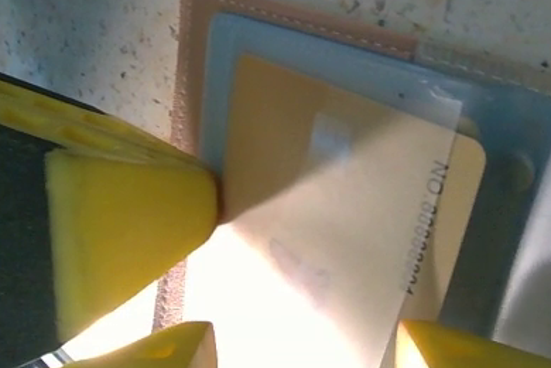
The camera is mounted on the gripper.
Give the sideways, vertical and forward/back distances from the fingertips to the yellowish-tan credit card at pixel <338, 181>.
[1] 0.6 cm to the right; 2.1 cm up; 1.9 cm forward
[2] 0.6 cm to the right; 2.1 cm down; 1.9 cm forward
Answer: 1
